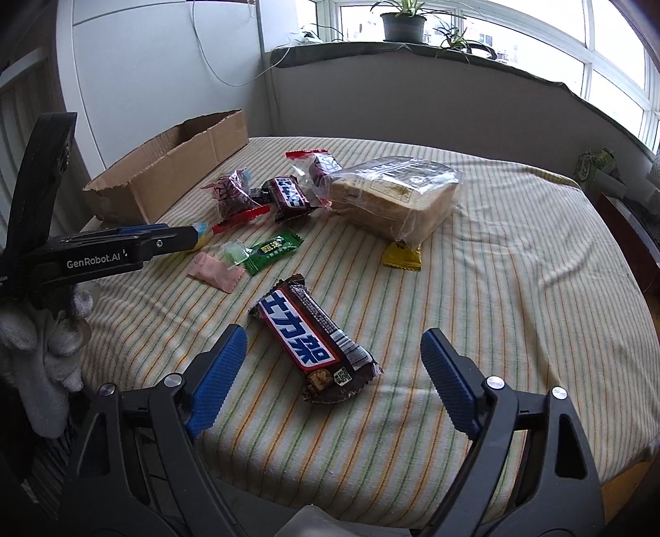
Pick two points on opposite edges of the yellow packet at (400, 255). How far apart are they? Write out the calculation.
Physical size ≈ 2.8 cm
Opposite edges: (384, 252), (421, 260)
Size in pixels = √((421 − 384)² + (260 − 252)²) = 38 px
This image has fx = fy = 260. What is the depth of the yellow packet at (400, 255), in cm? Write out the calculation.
Depth = focal length × physical size / size in pixels = 260 × 2.8 / 38 = 19.2 cm
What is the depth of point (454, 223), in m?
0.211
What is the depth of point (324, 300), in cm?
16.1
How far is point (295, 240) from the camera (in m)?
0.197
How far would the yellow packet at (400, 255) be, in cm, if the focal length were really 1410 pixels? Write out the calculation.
Depth = focal length × physical size / size in pixels = 1410 × 2.8 / 38 = 103.9 cm
